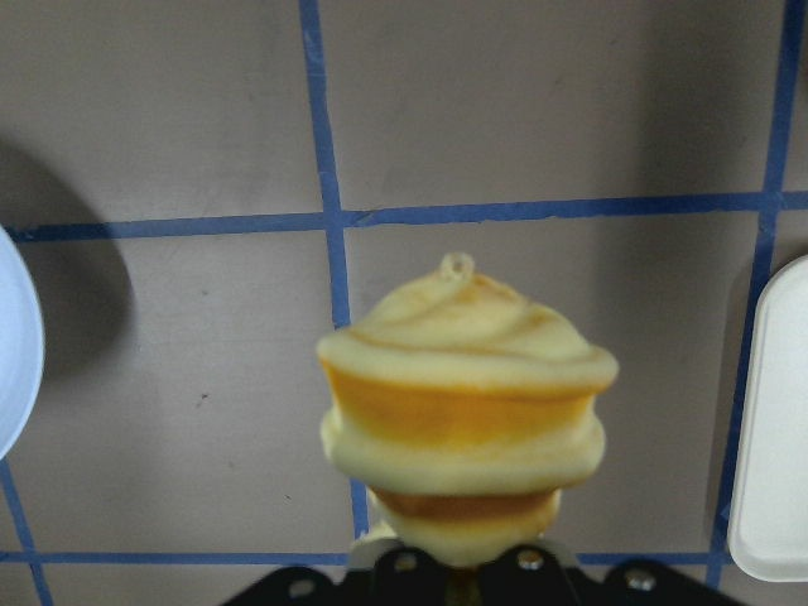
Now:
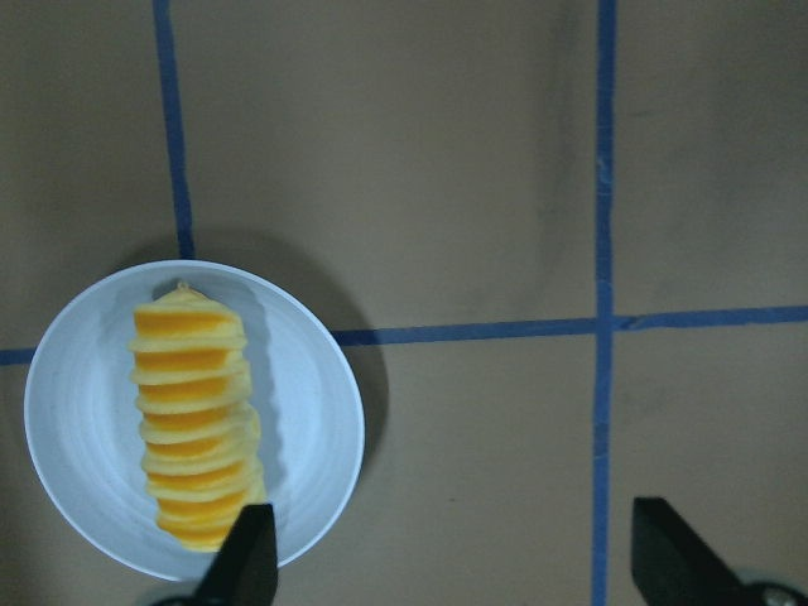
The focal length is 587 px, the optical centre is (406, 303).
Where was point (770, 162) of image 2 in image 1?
[497, 35]
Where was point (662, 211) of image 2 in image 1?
[381, 94]
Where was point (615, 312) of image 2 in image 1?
[342, 207]
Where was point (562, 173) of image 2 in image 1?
[269, 51]
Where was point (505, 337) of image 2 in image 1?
[233, 233]
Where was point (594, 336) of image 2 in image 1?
[323, 232]
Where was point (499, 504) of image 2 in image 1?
[250, 400]
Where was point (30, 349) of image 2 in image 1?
out of view
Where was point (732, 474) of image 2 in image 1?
hidden
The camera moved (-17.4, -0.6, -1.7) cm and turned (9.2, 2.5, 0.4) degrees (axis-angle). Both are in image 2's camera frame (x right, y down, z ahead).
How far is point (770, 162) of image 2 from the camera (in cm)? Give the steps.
Match in image 1: (497, 35)
Lens distortion: small
Without the rotation = (497, 35) rotated by (-9.2, -2.5, -0.4) degrees = (465, 143)
Parallax in x = 465 - 770 = -305 px
Pixels from centre = 465 - 406 = 59 px
Depth = (focal length * move right - pixels from centre * move ahead) / parallax = (587 * (-17.4) - 59 * (-1.7)) / (-305) = (-10213.8 - (-100.3)) / (-305) = -10113.5 / (-305) = 33.2 cm
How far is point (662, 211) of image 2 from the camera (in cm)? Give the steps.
Match in image 1: (381, 94)
Lens distortion: small
Without the rotation = (381, 94) rotated by (-9.2, -2.5, -0.4) degrees = (356, 195)
Parallax in x = 356 - 662 = -306 px
Pixels from centre = 356 - 406 = -50 px
Depth = (focal length * move right - pixels from centre * move ahead) / parallax = (587 * (-17.4) - (-50) * (-1.7)) / (-306) = (-10213.8 - 85) / (-306) = -10298.8 / (-306) = 33.7 cm
